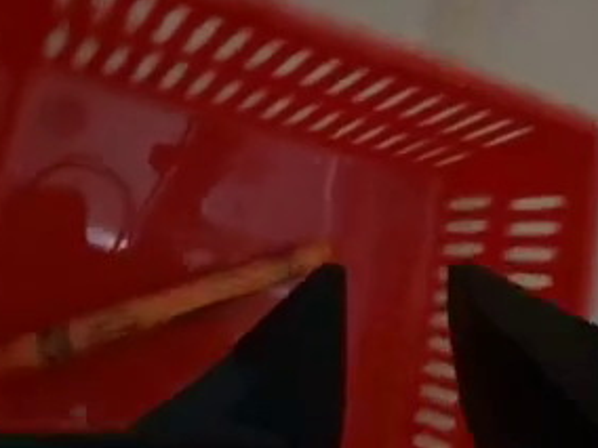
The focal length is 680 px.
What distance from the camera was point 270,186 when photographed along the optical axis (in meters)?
0.195

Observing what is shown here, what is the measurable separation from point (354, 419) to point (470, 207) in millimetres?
72

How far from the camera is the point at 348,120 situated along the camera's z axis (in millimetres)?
187

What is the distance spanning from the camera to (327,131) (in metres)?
0.194

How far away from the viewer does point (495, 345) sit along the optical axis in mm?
83

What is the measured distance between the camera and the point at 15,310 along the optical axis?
17.0 cm

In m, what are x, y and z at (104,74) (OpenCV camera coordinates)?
(-0.049, -0.038, 0.175)

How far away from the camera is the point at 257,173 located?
194 millimetres

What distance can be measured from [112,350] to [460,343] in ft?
0.354

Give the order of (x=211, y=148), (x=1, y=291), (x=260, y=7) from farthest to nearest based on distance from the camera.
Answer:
(x=211, y=148), (x=1, y=291), (x=260, y=7)

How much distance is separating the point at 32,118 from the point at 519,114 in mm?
121

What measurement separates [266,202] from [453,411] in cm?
7.9

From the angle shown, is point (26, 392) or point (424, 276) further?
point (424, 276)

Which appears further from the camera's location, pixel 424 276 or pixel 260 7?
pixel 424 276

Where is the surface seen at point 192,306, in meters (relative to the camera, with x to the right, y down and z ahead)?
(-0.028, 0.021, 0.183)

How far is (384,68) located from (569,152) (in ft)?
0.192

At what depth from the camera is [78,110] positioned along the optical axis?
0.176 meters

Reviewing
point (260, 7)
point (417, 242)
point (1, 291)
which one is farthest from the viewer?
point (417, 242)

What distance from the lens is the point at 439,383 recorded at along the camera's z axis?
0.203 meters

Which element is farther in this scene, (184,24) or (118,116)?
(118,116)

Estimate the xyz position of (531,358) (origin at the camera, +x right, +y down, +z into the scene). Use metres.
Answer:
(0.025, 0.014, 0.072)

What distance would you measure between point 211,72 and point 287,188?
1.74 inches

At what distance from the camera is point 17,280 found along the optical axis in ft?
0.558
